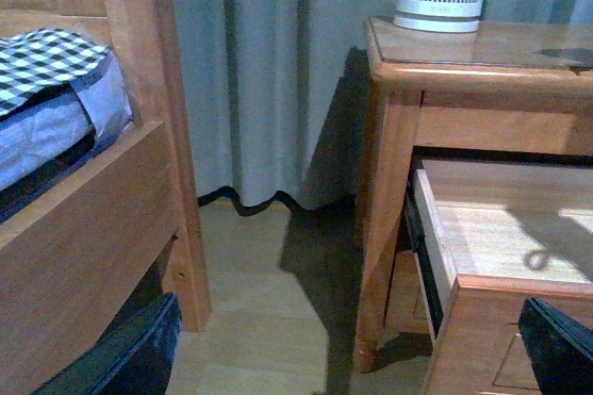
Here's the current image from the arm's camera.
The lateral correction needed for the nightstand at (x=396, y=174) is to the right.
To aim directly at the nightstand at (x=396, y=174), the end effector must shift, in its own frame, down.
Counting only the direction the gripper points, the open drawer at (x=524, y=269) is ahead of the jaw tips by 215 mm.
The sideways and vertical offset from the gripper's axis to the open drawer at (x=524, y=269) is 174 mm to the right and 147 mm down.
